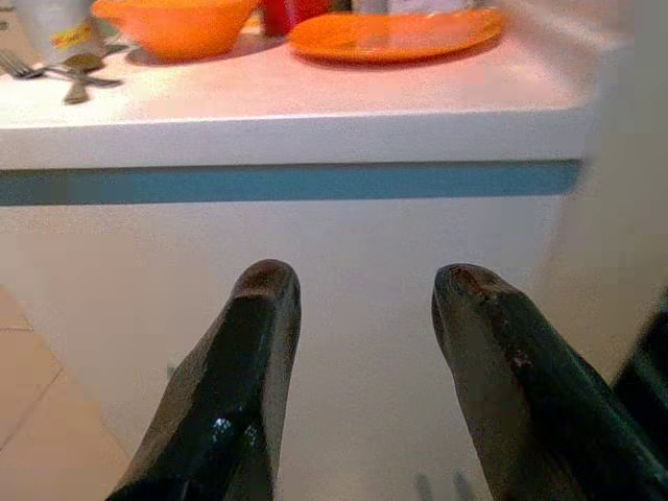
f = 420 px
**Question:** Is the spot at x=600, y=36 nearer to the point the photo was taken from than the spot at x=81, y=43? Reply YES or NO.
**Answer:** YES

**Question:** what is distance between the spot at x=600, y=36 and the spot at x=521, y=257
Roughly is fine.
**Answer:** Going straight from the spot at x=600, y=36 to the spot at x=521, y=257 covers 16 cm.

**Question:** what depth is the spot at x=80, y=192 at
Roughly is fine.
**Answer:** The camera sees the spot at x=80, y=192 at a depth of 36 cm.

**Question:** Tell which is farther away: the spot at x=631, y=135 or the spot at x=521, y=257.
**Answer:** From the camera's viewpoint, the farther of the spot at x=631, y=135 and the spot at x=521, y=257 is the spot at x=521, y=257.

**Question:** What is the distance between the camera and the spot at x=399, y=133? Roughly is fine.
**Answer:** In camera coordinates, the spot at x=399, y=133 has a depth of 27 cm.

**Question:** Find the depth of the spot at x=449, y=120. Roughly is fine.
**Answer:** Looking through the camera, the spot at x=449, y=120 is about 27 cm away.

